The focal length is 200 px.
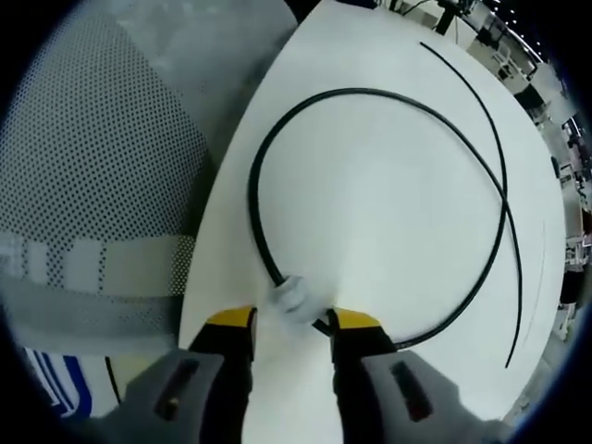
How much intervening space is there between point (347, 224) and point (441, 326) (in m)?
0.129

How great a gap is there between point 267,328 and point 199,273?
0.062 metres

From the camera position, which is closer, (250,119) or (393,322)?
(393,322)

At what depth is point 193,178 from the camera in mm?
141

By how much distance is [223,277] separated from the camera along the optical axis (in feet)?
0.410

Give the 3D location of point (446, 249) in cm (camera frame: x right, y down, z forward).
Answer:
(12.7, 2.1, 12.9)

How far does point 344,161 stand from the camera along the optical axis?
0.138m

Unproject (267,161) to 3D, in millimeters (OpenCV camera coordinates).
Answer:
(-21, -46, 137)

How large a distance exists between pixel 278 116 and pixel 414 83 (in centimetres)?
17.6

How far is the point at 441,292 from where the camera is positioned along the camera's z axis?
0.405ft

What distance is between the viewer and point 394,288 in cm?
12.5

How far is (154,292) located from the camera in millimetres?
109

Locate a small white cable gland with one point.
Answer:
(293, 295)

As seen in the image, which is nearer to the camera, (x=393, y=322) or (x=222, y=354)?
(x=222, y=354)

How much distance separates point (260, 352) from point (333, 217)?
11.1cm

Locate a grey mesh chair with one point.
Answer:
(92, 185)

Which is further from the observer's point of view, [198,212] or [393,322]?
[198,212]

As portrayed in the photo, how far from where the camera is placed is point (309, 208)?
13.2cm

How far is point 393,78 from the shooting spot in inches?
6.10
